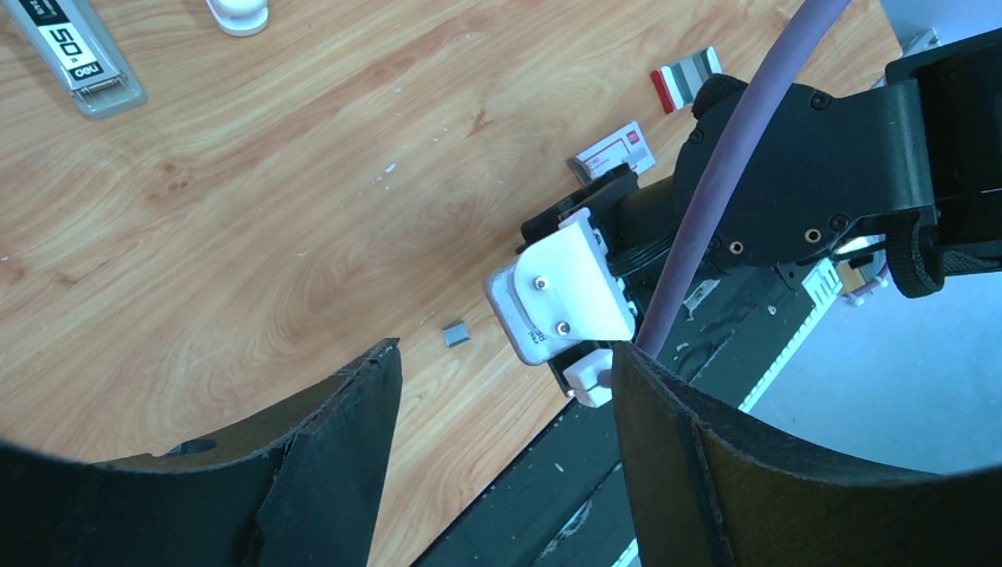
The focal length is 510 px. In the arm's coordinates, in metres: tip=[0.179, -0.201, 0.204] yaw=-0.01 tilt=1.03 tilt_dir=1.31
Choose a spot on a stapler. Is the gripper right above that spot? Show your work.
Stapler: pixel (73, 53)
Going straight down, the gripper lands at: (389, 339)
Gap right in the image ≈ -0.162 m
Gap up in the image ≈ 0.135 m
Image right, in the arm's axes = (cos(yaw), sin(yaw)) = (cos(-0.01), sin(-0.01)) = (1.000, -0.010)
Image up, in the arm's axes = (-sin(yaw), cos(yaw)) = (0.010, 1.000)
Move = gap right × image right + gap up × image up = -0.162 × (1.000, -0.010) + 0.135 × (0.010, 1.000) = (-0.161, 0.137) m
Goal = tip + move = (0.179, -0.201) + (-0.161, 0.137) = (0.018, -0.064) m
Length of the move = √((-0.161)² + 0.137²) = 0.211 m
Lined up (within 0.02 m)? 0.211 ≥ 0.02, so no
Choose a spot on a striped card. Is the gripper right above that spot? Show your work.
Striped card: pixel (685, 77)
Going straight down, the gripper lands at: (389, 339)
Gap right in the image ≈ 0.242 m
Gap up in the image ≈ 0.226 m
Image right, in the arm's axes = (cos(yaw), sin(yaw)) = (cos(-0.01), sin(-0.01)) = (1.000, -0.010)
Image up, in the arm's axes = (-sin(yaw), cos(yaw)) = (0.010, 1.000)
Move = gap right × image right + gap up × image up = 0.242 × (1.000, -0.010) + 0.226 × (0.010, 1.000) = (0.244, 0.224) m
Goal = tip + move = (0.179, -0.201) + (0.244, 0.224) = (0.423, 0.023) m
Length of the move = √(0.244² + 0.224²) = 0.331 m
Lined up (within 0.02 m)? 0.331 ≥ 0.02, so no
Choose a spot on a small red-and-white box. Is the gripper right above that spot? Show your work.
Small red-and-white box: pixel (615, 151)
Going straight down, the gripper lands at: (389, 339)
Gap right in the image ≈ 0.166 m
Gap up in the image ≈ 0.147 m
Image right, in the arm's axes = (cos(yaw), sin(yaw)) = (cos(-0.01), sin(-0.01)) = (1.000, -0.010)
Image up, in the arm's axes = (-sin(yaw), cos(yaw)) = (0.010, 1.000)
Move = gap right × image right + gap up × image up = 0.166 × (1.000, -0.010) + 0.147 × (0.010, 1.000) = (0.167, 0.145) m
Goal = tip + move = (0.179, -0.201) + (0.167, 0.145) = (0.346, -0.056) m
Length of the move = √(0.167² + 0.145²) = 0.221 m
Lined up (within 0.02 m)? 0.221 ≥ 0.02, so no
